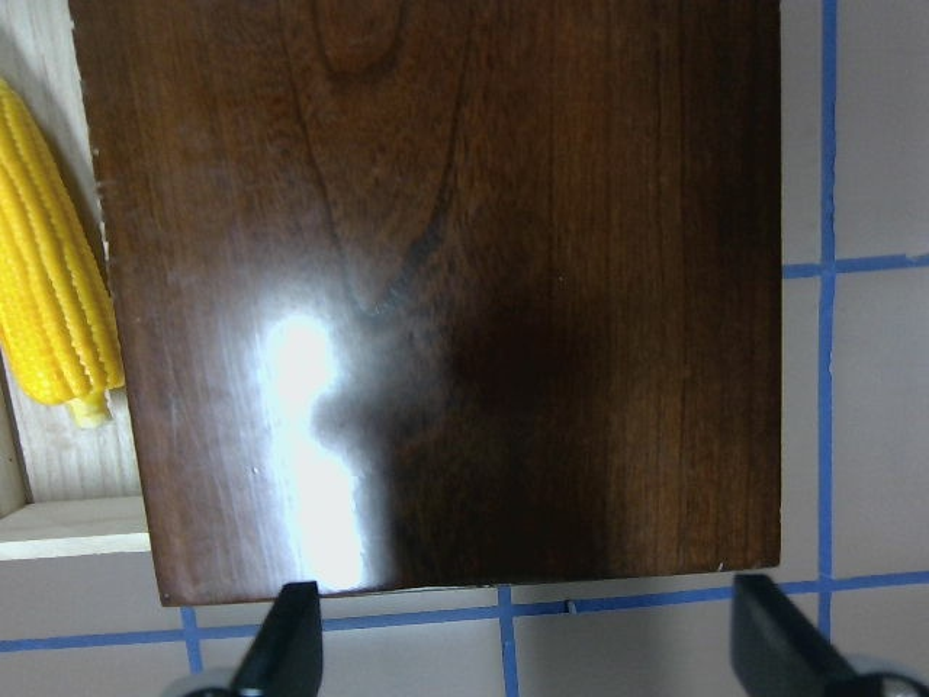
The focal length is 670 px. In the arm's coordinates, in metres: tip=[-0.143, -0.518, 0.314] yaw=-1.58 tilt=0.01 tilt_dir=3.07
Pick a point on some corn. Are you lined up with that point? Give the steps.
Corn: at (60, 341)
Where the gripper would land: (501, 458)
Error right in the image: about -0.213 m
Error up in the image: about 0.046 m
Image right, in the arm's axes = (cos(yaw), sin(yaw)) = (cos(-1.58), sin(-1.58)) = (-0.009, -1.000)
Image up, in the arm's axes = (-sin(yaw), cos(yaw)) = (1.000, -0.009)
Move = error right * image right + error up * image up = -0.213 * (-0.009, -1.000) + 0.046 * (1.000, -0.009) = (0.048, 0.213) m
Goal = tip + move = (-0.143, -0.518) + (0.048, 0.213) = (-0.095, -0.305) m
Length of the move = sqrt(0.048^2 + 0.213^2) = 0.218 m
Lined up (within 0.02 m)? 0.218 >= 0.02, so no
